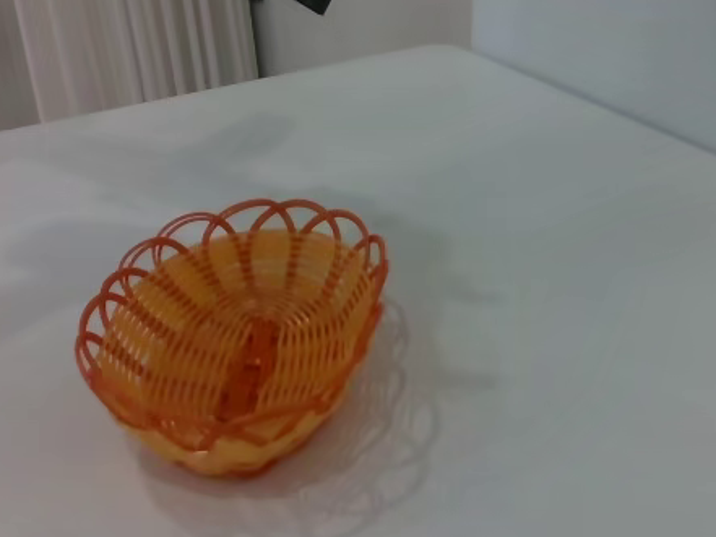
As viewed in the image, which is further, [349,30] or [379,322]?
[349,30]

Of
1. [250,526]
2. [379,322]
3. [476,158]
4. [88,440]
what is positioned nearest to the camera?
[250,526]

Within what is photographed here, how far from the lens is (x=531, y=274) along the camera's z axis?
1.704 ft

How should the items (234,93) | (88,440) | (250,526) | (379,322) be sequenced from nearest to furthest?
(250,526), (88,440), (379,322), (234,93)

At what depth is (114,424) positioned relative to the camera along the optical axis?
0.43 m

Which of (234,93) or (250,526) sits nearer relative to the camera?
(250,526)

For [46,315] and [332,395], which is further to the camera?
[46,315]

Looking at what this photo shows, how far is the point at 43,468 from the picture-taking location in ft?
1.33

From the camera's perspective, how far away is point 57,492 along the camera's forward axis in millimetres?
391

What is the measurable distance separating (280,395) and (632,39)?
0.42 metres

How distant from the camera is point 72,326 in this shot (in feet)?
1.66

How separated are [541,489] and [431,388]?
0.252 feet

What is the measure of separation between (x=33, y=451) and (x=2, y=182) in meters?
0.32

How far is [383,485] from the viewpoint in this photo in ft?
1.25

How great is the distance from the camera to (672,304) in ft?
1.59

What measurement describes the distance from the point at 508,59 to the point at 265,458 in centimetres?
55.8

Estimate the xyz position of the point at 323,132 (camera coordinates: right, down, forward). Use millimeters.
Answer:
(-25, -102, 733)

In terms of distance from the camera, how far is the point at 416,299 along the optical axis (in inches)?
19.87

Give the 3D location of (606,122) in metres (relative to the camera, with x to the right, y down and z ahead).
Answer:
(0.178, -0.105, 0.712)

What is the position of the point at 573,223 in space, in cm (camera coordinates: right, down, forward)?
(12.4, -2.6, 57.1)

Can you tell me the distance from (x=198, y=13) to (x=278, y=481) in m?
2.04

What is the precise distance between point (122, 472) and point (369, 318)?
0.398 ft

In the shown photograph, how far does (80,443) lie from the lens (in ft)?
1.37
